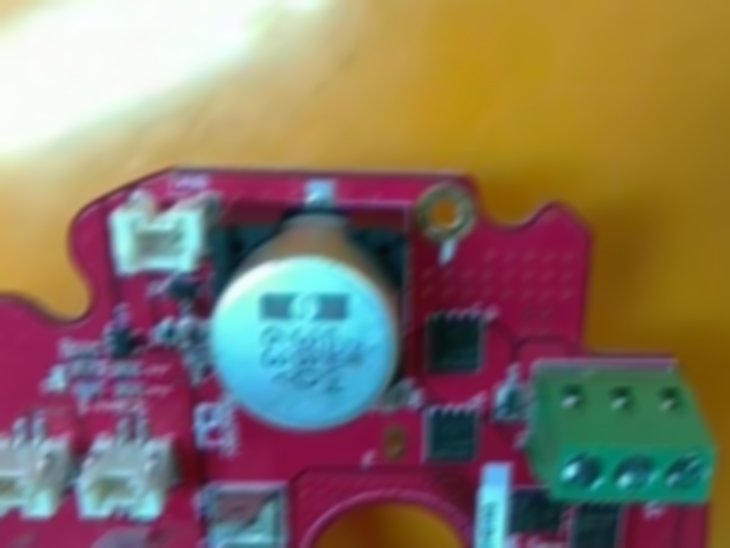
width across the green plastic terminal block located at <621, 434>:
0.7 inches
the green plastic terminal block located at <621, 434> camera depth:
3.4 inches
